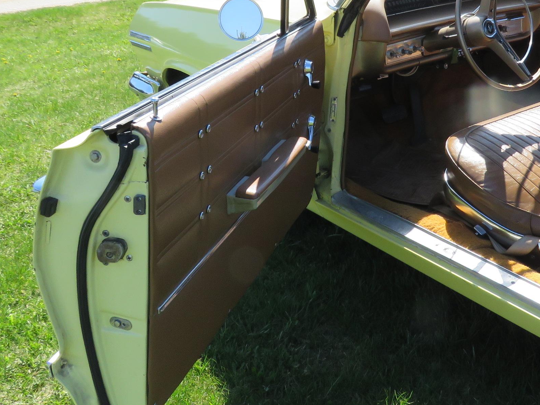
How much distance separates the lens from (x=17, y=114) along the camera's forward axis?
19.1 ft

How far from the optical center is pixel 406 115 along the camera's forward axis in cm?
370

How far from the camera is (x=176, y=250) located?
1812 mm

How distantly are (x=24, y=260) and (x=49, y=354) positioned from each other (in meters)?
0.81

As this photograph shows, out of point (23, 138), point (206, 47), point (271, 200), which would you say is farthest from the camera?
point (23, 138)

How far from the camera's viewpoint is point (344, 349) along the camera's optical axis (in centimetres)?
271

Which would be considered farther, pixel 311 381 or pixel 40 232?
pixel 311 381

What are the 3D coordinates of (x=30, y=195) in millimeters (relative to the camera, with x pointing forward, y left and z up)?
(4298, 1428, 60)

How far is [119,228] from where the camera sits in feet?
5.48

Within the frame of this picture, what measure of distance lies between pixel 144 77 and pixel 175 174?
156 cm

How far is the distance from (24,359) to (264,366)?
1.00m

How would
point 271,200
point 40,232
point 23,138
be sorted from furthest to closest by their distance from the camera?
point 23,138 > point 271,200 > point 40,232

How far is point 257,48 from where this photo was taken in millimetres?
2201

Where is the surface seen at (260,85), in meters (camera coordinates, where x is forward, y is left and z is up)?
(2.11, 0.03, 0.38)

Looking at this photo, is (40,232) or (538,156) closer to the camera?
(40,232)

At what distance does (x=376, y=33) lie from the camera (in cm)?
283

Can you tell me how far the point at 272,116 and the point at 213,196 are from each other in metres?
0.43

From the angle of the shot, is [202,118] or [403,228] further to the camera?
[403,228]

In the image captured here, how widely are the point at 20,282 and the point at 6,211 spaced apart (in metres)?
0.84

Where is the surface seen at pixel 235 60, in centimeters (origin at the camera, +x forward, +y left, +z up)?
(208, 11, 44)

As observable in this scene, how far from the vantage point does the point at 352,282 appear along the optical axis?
3041 mm

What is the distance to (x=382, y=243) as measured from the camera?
8.36 ft

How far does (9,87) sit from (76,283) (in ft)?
18.0
